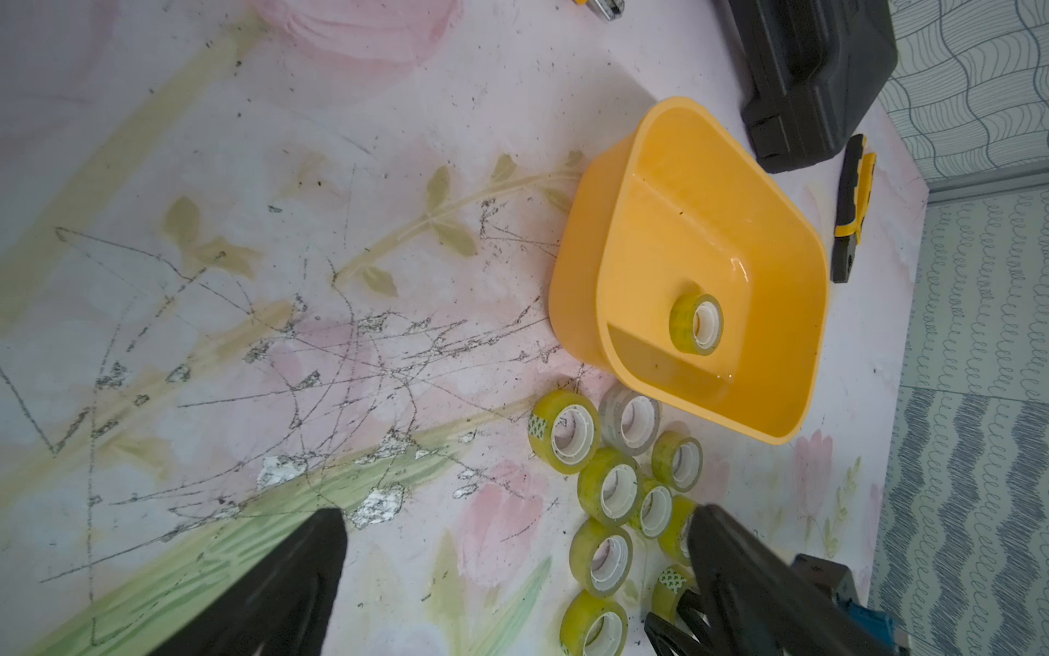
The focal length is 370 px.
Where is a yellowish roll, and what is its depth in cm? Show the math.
Location: (566, 454)
Edges: (534, 406), (594, 452)
Size in pixels = √((594 - 534)² + (452 - 406)²) = 76 px
Actual size ≈ 5.1 cm
Depth = focal length · actual size / size in pixels = 370 · 5.1 / 76 = 24.8 cm
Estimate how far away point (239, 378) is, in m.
0.164
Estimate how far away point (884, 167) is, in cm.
51.4
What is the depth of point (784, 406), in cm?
30.0
